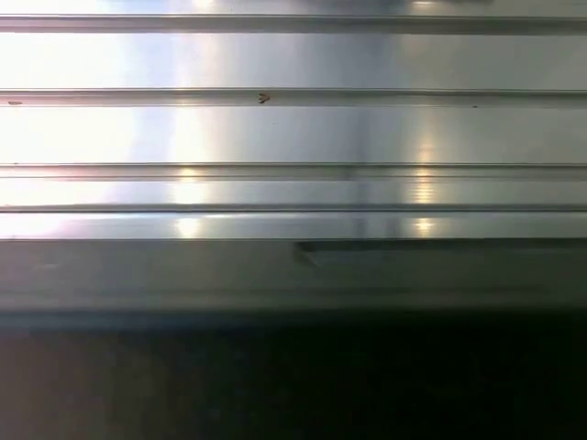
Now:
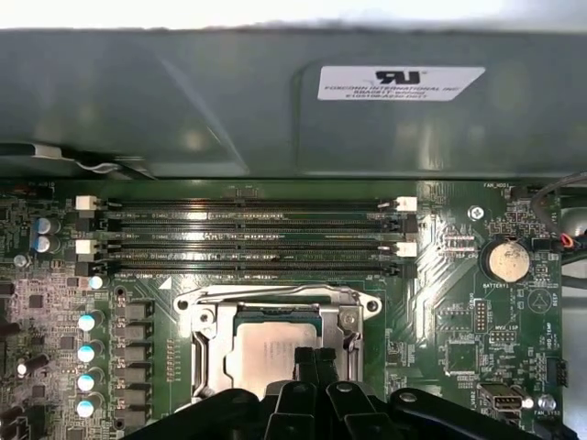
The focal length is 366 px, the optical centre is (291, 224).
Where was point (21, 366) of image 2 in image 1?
out of view
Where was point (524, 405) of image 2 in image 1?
out of view
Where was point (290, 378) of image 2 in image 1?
out of view
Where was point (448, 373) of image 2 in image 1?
out of view
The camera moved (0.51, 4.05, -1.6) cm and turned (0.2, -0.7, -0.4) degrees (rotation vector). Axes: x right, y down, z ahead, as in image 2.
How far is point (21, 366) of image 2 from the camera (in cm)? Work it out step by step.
In image 1: out of view, so can't triangulate
Depth ≈ 16.9 cm
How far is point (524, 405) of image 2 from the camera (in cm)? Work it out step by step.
In image 1: out of view, so can't triangulate
Depth ≈ 16.8 cm
